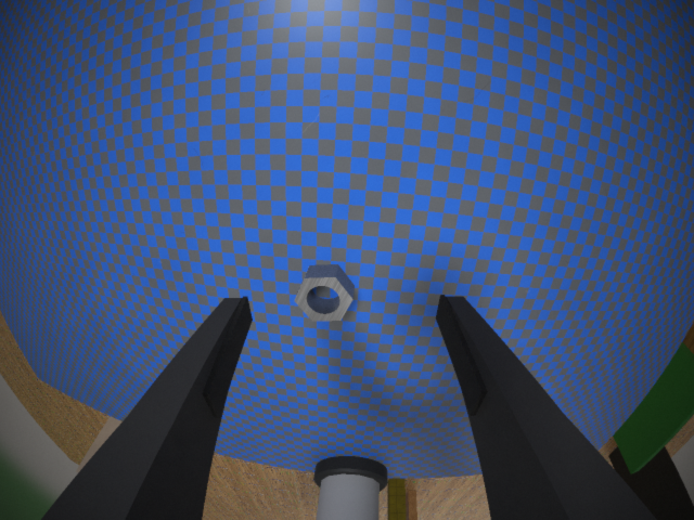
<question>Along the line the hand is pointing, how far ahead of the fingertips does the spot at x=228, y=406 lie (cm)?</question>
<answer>9.5</answer>
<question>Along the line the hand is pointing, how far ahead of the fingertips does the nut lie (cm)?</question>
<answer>8.2</answer>
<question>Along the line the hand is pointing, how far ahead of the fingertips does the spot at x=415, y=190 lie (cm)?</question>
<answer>8.8</answer>
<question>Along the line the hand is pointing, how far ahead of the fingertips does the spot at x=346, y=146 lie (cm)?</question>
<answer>9.2</answer>
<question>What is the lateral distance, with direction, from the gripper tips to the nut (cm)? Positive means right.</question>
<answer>-1.5</answer>
